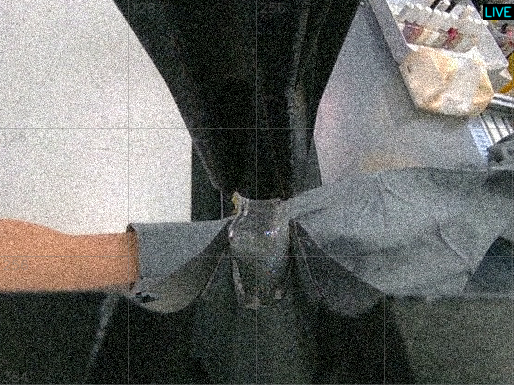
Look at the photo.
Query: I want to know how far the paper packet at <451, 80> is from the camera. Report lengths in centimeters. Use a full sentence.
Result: By my estimate, the paper packet at <451, 80> is 58.5 centimetres from the camera.
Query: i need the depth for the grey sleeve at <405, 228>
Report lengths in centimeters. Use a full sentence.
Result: The camera sees the grey sleeve at <405, 228> at a depth of 39.7 centimetres.
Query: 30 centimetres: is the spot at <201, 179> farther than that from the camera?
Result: yes
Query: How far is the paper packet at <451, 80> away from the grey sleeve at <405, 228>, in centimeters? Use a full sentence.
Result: From the paper packet at <451, 80> to the grey sleeve at <405, 228> it is 33.4 centimetres.
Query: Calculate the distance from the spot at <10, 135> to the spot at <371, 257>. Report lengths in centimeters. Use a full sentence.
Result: A straight line from the spot at <10, 135> to the spot at <371, 257> would be 39.8 centimetres long.
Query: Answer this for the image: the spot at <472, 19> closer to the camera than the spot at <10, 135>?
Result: no
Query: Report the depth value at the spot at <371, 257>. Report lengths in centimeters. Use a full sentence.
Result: The spot at <371, 257> has a depth from the camera of 39.5 centimetres.
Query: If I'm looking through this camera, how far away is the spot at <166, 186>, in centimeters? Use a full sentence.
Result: Relative to the camera, the spot at <166, 186> sits at a depth of 40.0 centimetres.
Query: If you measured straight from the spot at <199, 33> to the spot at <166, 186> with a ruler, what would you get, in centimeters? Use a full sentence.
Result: The distance of the spot at <199, 33> from the spot at <166, 186> is about 33.6 centimetres.
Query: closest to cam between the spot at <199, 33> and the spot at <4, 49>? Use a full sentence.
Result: Between the spot at <199, 33> and the spot at <4, 49>, the one that comes first in depth is the spot at <199, 33>.
